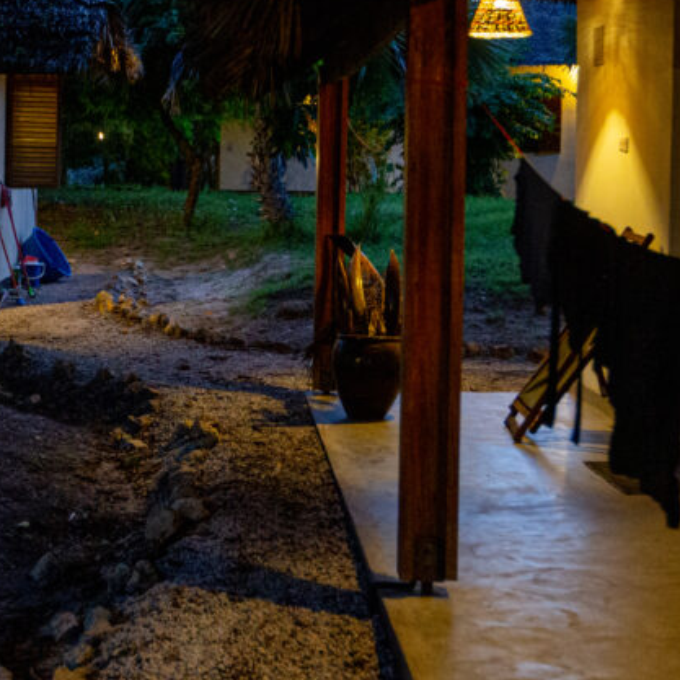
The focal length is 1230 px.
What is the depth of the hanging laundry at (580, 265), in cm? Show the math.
Opposite edges: (594, 217), (573, 343)
True size: about 29.7 cm
Size in the image = sqrt((594 - 573)^2 + (343 - 217)^2) = 128 px
Depth = focal length * true size / size in the image = 1230 * 29.7 / 128 = 285.4 cm
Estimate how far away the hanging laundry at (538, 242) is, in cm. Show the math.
Opposite edges: (540, 174), (534, 300)
True size: about 34.2 cm
Size in the image = sqrt((540 - 534)^2 + (300 - 174)^2) = 126 px
Depth = focal length * true size / size in the image = 1230 * 34.2 / 126 = 333.9 cm
